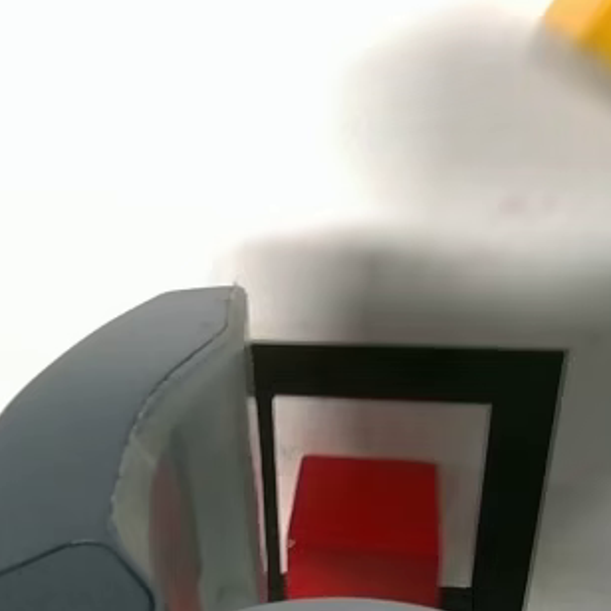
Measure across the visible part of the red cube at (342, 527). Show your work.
Physical span ≈ 4.0 cm
Edge pixels: (288, 525), (441, 532)
Span in pixels = √((441 - 288)² + (532 - 525)²) = 153 px
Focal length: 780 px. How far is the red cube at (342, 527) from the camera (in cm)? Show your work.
Depth = focal length × physical span / span in pixels = 780 × 4.0 / 153 = 20.4 cm
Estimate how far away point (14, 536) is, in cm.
7.7
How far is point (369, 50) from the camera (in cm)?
17.6
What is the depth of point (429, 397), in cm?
21.8
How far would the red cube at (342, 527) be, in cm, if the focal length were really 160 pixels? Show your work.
Depth = focal length × physical span / span in pixels = 160 × 4.0 / 153 = 4.2 cm
